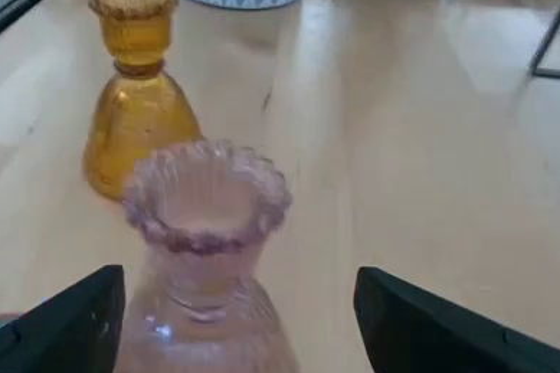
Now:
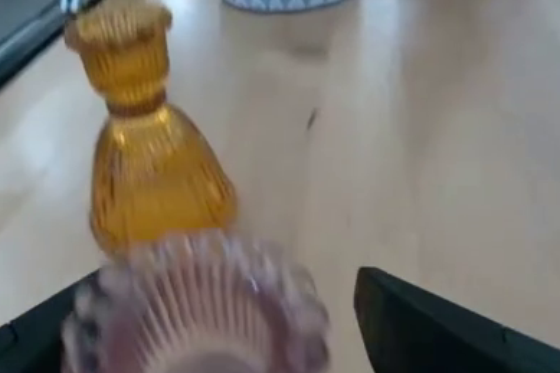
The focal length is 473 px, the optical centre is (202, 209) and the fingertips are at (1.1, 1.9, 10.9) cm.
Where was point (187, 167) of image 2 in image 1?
[175, 126]
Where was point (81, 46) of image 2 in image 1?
[107, 12]
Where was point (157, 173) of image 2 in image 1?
[149, 128]
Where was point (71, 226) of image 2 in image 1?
[63, 174]
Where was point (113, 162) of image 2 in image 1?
[112, 114]
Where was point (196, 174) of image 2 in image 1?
[182, 133]
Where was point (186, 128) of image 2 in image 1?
[176, 94]
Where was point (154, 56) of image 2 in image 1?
[163, 29]
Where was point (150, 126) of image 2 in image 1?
[147, 88]
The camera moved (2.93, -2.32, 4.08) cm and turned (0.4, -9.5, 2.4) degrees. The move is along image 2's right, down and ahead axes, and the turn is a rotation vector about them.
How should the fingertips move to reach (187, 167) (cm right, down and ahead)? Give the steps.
In image 1: (175, 126)
Lens distortion: small
Without the rotation = (175, 126) rotated by (-0.4, 9.5, -2.4) degrees = (250, 129)
Parallax in x = 250 - 187 = 63 px
Pixels from centre = 250 - 202 = 48 px
Depth = (focal length · move right - pixels from centre · move ahead) / parallax = (473 · 2.93 - 48 · 4.08) / 63 = (1385.89 - 195.84) / 63 = 1190.05 / 63 = 18.9 cm
Right of the camera = (x - centre x) · depth / focal length = (187 - 202) · 18.9 / 473 = -0.6 cm
Down from the camera = (y - centre y) · depth / focal length = (167 - 209) · 18.9 / 473 = -1.7 cm
From the fingertips = (right, down, depth) - fingertips = (-0.6, -1.7, 18.9) - (1.1, 1.9, 10.9) = (-1.7, -3.6, 8.0) cm
Between the fingers? no
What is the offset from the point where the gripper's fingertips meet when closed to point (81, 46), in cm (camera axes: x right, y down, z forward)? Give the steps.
In image 1: (107, 12)
Lens distortion: small
Without the rotation = (107, 12) rotated by (-0.4, 9.5, -2.4) degrees = (179, 22)
Parallax in x = 179 - 81 = 98 px
Pixels from centre = 179 - 202 = -23 px
Depth = (focal length · move right - pixels from centre · move ahead) / parallax = (473 · 2.93 - (-23) · 4.08) / 98 = (1385.89 - (-93.84)) / 98 = 1479.73 / 98 = 15.1 cm
Right of the camera = (x - centre x) · depth / focal length = (81 - 202) · 15.1 / 473 = -3.9 cm
Down from the camera = (y - centre y) · depth / focal length = (46 - 209) · 15.1 / 473 = -5.2 cm
From the fingertips = (right, down, depth) - fingertips = (-3.9, -5.2, 15.1) - (1.1, 1.9, 10.9) = (-5.0, -7.1, 4.2) cm
Between the fingers? no
